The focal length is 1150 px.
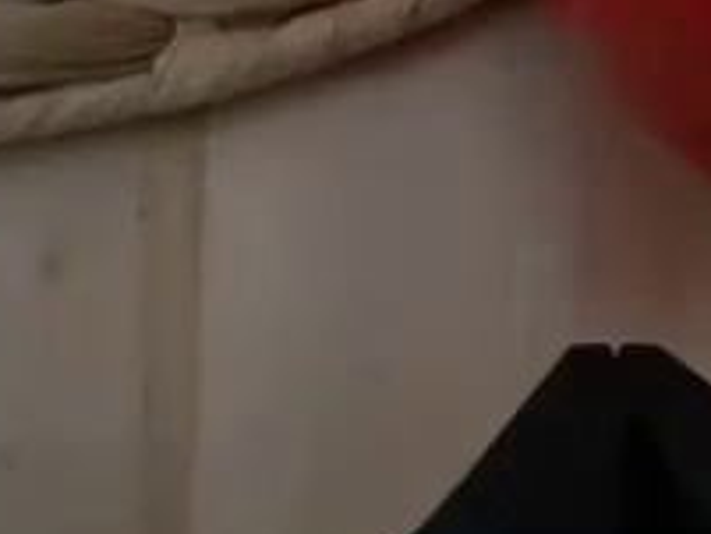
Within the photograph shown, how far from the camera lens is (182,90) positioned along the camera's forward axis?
0.497 feet

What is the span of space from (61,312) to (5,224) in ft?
0.045

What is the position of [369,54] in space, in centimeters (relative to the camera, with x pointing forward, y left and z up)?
(15.6, -0.2, 2.9)

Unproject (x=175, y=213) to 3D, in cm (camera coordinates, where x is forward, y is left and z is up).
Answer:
(15.5, 2.3, 0.7)

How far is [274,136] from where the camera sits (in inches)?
6.10

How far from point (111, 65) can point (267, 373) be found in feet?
0.145

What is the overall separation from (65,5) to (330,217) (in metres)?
0.043

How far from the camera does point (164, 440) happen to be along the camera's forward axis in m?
0.152

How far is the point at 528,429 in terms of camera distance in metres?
0.085

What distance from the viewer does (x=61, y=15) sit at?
0.150m

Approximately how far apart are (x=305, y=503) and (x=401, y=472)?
0.042 ft

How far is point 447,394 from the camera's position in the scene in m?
0.151

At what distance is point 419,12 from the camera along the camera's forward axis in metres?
0.151

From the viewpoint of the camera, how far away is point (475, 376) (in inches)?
5.94

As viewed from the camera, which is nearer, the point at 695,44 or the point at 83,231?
the point at 695,44

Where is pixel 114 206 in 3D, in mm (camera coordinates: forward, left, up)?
(155, 31, 8)

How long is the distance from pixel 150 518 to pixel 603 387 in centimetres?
7.6

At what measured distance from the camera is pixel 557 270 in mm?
152

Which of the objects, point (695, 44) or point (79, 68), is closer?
point (695, 44)
